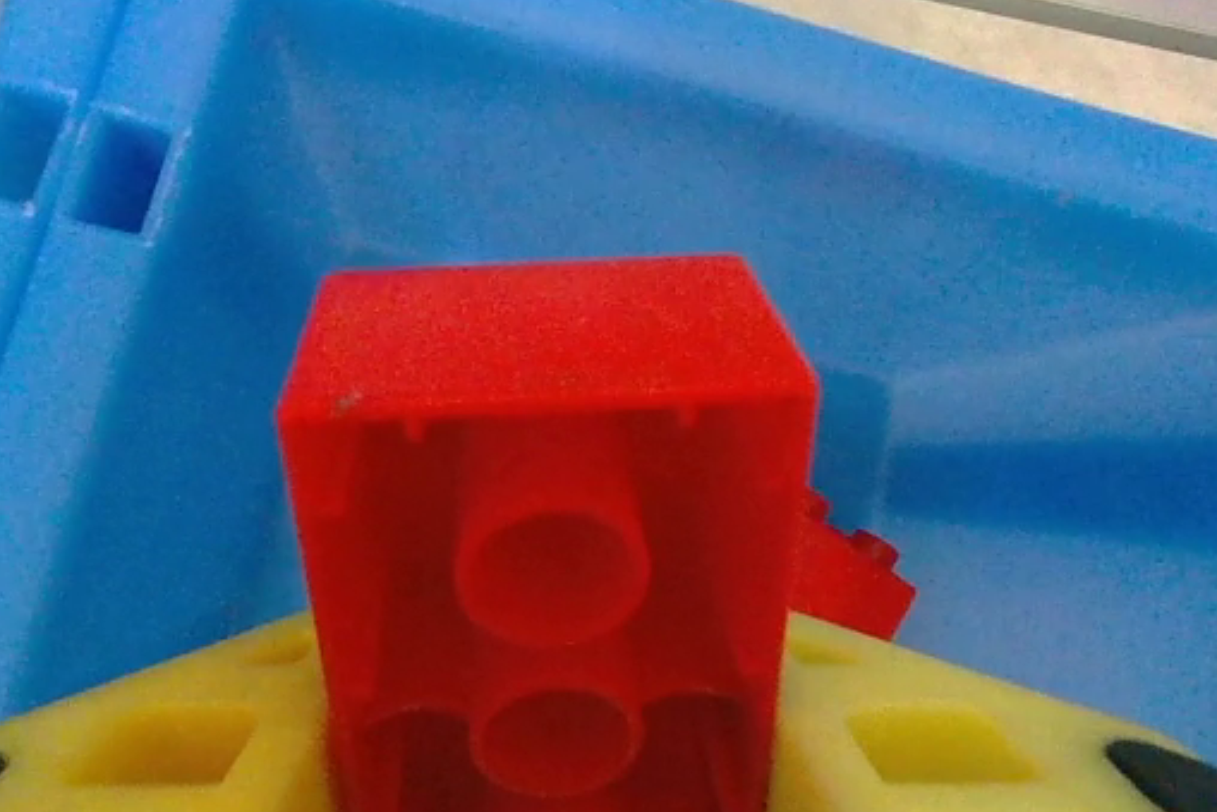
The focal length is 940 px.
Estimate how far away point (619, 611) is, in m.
0.061
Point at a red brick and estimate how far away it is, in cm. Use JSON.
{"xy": [547, 511], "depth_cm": 5.7}
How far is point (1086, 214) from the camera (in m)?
0.108
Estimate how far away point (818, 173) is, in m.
0.115
